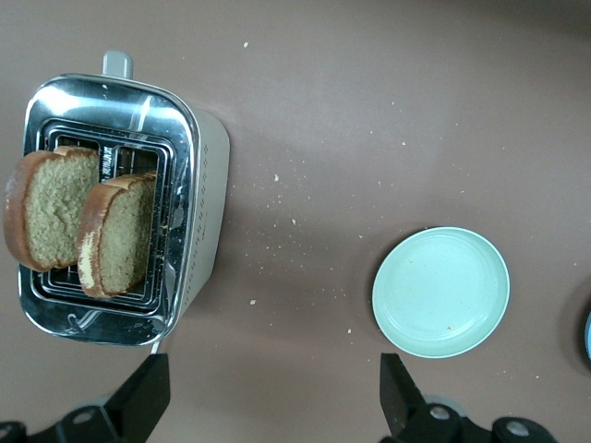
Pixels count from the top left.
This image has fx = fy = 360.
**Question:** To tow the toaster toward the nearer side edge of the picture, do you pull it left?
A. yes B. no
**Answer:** A

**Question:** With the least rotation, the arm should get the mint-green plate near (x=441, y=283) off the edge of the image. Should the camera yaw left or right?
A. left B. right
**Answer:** A

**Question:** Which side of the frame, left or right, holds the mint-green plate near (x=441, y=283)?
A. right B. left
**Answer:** A

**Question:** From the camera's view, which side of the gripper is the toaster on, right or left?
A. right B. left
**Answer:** B

